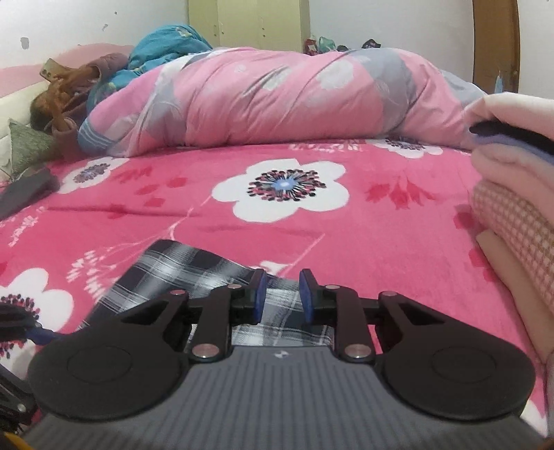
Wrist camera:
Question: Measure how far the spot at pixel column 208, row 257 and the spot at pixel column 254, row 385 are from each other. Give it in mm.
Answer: 232

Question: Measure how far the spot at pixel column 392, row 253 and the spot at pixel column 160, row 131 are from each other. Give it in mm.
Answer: 641

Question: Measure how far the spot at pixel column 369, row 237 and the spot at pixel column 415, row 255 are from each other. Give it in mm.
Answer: 68

